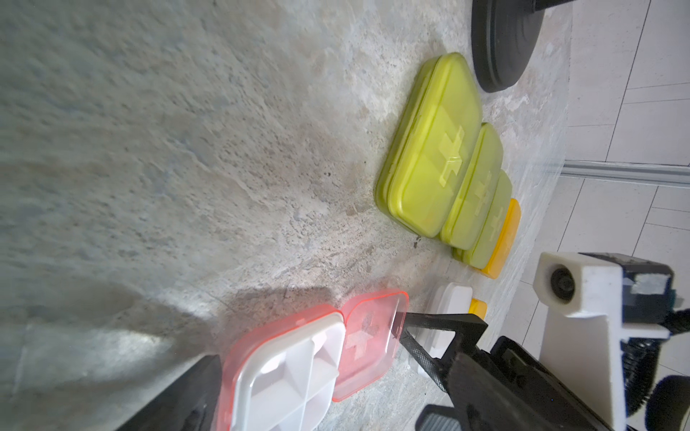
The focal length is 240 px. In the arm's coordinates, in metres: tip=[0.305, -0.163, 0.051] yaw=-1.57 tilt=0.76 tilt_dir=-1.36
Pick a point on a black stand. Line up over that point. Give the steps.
Black stand: at (506, 21)
Going straight down, the gripper lands at: (301, 331)
Gap right in the image ≈ 0.178 m
Gap up in the image ≈ 0.152 m
Image right, in the arm's axes = (cos(yaw), sin(yaw)) = (cos(-1.57), sin(-1.57)) = (0.001, -1.000)
Image up, in the arm's axes = (-sin(yaw), cos(yaw)) = (1.000, 0.001)
Move = gap right * image right + gap up * image up = 0.178 * (0.001, -1.000) + 0.152 * (1.000, 0.001) = (0.152, -0.178) m
Target = tip + move = (0.305, -0.163) + (0.152, -0.178) = (0.457, -0.341) m
Distance to move = sqrt(0.152^2 + (-0.178)^2) = 0.234 m
Lined up to begin with (within 0.02 m)? 0.234 >= 0.02, so no
